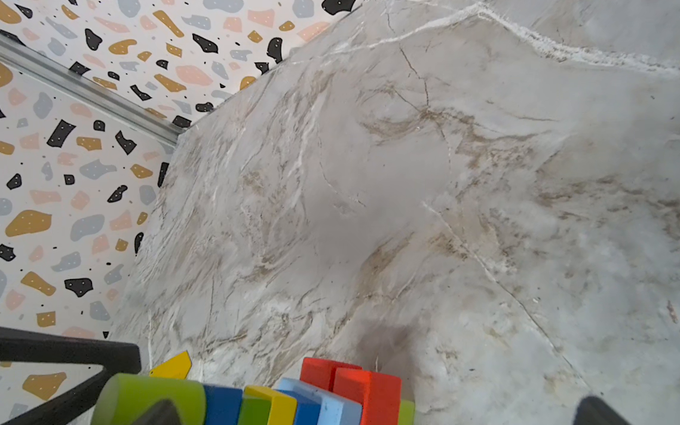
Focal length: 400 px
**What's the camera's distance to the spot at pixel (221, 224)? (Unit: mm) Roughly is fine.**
561

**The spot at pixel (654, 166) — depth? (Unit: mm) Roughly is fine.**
194

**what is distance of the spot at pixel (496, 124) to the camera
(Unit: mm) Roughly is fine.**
278

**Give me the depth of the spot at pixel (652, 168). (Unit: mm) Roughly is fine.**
194

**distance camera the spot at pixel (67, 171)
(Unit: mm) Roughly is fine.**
795

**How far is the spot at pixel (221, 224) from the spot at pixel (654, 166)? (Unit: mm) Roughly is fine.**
488

